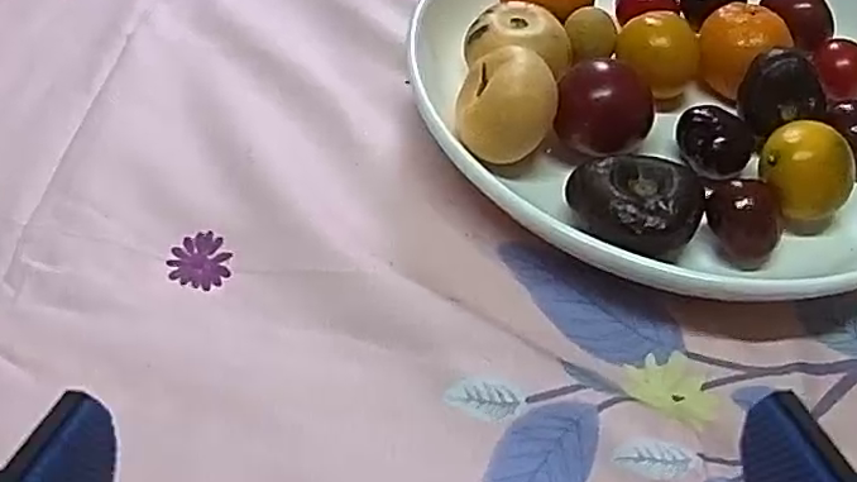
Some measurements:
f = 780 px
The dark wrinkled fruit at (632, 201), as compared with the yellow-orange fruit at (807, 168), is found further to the left in the image.
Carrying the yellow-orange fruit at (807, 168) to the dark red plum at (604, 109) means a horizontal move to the left in the frame.
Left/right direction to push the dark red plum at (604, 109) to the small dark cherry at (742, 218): right.
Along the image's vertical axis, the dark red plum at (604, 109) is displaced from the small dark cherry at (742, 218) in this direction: up.
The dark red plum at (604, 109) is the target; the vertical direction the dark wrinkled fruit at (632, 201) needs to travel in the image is up.
